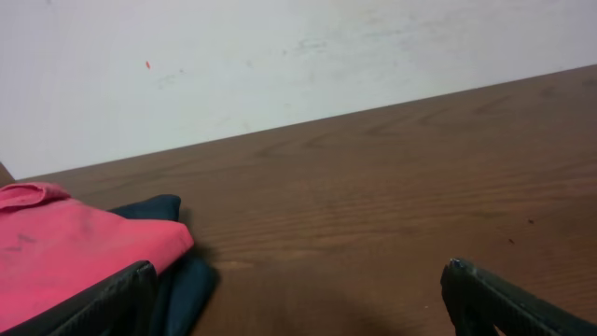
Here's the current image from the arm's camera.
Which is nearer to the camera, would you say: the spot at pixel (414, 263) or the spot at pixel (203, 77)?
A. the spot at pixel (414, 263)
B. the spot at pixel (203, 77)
A
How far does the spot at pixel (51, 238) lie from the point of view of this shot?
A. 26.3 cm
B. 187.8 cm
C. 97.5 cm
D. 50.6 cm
A
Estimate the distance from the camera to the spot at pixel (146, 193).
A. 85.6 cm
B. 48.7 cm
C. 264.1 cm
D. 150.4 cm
B
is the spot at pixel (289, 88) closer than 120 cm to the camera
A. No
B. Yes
B
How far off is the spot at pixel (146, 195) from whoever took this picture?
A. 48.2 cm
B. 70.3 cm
A
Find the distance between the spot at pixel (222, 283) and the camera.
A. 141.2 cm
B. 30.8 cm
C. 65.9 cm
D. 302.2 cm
B
